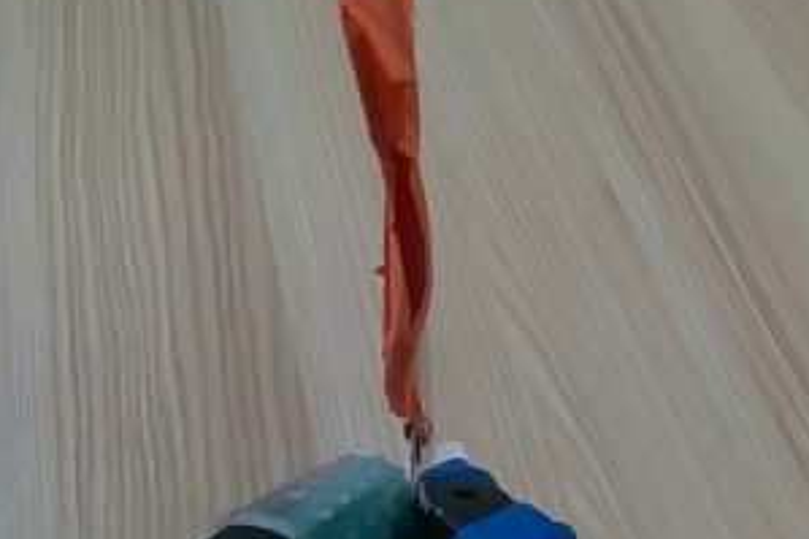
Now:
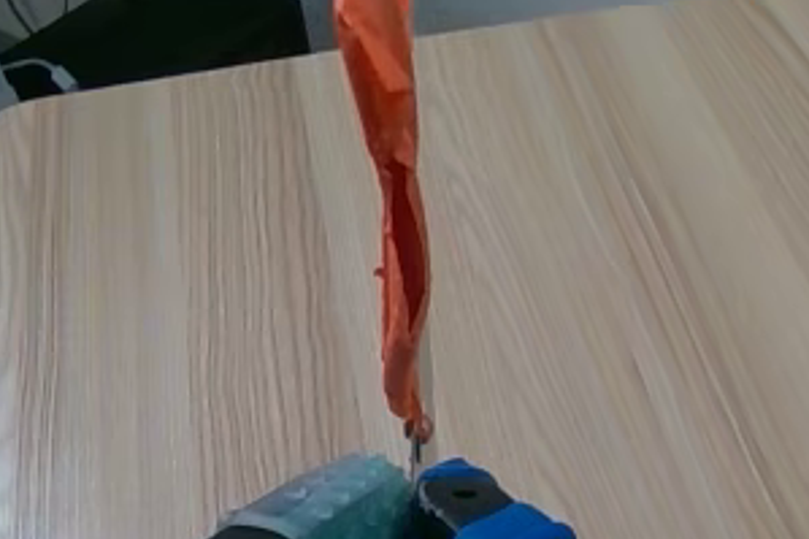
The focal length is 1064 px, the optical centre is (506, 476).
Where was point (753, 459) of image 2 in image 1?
[755, 301]
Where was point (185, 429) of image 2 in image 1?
[27, 214]
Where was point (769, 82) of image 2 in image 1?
out of view
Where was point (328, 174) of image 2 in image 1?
out of view
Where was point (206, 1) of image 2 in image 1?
out of view
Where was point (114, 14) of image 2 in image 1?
out of view
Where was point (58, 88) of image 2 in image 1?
out of view
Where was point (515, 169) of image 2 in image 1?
out of view
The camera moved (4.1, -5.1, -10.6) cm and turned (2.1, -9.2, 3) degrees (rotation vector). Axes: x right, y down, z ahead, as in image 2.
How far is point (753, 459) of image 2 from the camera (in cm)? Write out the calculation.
In image 1: (755, 301)
Lens distortion: small
With the camera's turn undone = (755, 301) rotated by (-2.1, 9.2, -3) degrees = (933, 315)
Parallax in x = 933 - 753 = 180 px
Pixels from centre = 933 - 506 = 427 px
Depth = (focal length * move right - pixels from centre * move ahead) / parallax = (1064 * 4.1 - 427 * (-10.6)) / 180 = (4362.4 - (-4526.2)) / 180 = 8888.6 / 180 = 49.4 cm
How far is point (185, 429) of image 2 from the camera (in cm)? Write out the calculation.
In image 1: (27, 214)
Lens distortion: small
With the camera's turn undone = (27, 214) rotated by (-2.1, 9.2, -3) degrees = (212, 288)
Parallax in y = 288 - 429 = -141 px
Pixels from centre = 288 - 476 = -188 px
Depth = (focal length * move down - pixels from centre * move ahead) / parallax = (1064 * (-5.1) - (-188) * (-10.6)) / (-141) = (-5426.4 - 1992.8) / (-141) = -7419.2 / (-141) = 52.6 cm
